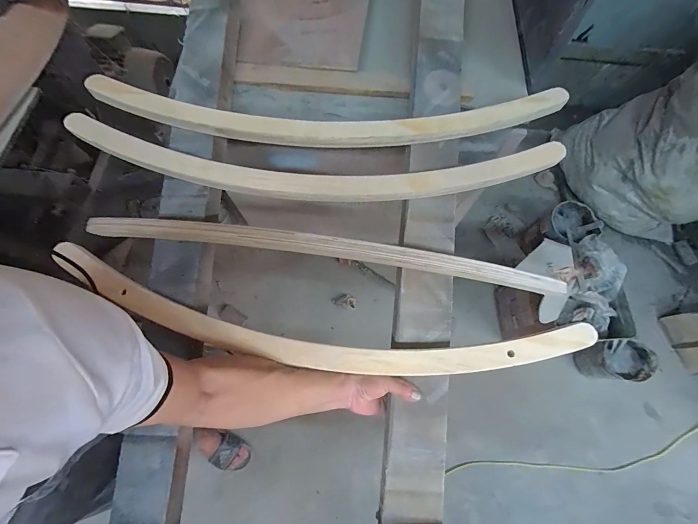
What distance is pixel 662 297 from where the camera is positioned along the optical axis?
1340mm

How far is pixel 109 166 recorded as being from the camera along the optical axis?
1086mm

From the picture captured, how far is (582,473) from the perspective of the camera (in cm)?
110.1

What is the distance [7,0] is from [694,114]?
71.73 inches

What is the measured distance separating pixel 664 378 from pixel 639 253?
21.16 inches

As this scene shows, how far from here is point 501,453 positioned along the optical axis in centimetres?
111.7

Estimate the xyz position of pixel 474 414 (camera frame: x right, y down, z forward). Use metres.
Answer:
(0.475, 0.574, 1.155)

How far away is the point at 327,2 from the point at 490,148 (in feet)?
1.648

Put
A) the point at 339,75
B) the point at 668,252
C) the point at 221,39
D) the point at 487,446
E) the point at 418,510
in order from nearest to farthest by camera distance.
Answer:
the point at 418,510 < the point at 221,39 < the point at 339,75 < the point at 487,446 < the point at 668,252

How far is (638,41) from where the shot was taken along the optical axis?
4.104 ft

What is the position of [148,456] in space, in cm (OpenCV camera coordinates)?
(-31.7, 30.9, 48.5)

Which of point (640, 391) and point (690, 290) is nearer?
point (640, 391)

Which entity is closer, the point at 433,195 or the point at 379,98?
the point at 433,195

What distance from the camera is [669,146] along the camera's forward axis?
1047mm

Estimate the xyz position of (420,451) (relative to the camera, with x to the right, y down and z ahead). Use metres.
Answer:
(0.111, 0.294, 0.475)

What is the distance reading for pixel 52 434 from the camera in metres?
0.190

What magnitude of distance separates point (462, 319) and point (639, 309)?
777 mm

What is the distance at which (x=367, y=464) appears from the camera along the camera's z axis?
113.9 centimetres

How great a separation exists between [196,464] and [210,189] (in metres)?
1.044

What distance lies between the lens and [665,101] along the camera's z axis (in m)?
1.074

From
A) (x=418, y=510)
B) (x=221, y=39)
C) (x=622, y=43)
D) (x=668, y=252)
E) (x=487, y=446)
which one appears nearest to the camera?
(x=418, y=510)

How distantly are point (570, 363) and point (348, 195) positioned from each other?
117.0 cm

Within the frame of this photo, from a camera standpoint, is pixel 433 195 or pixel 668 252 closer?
pixel 433 195
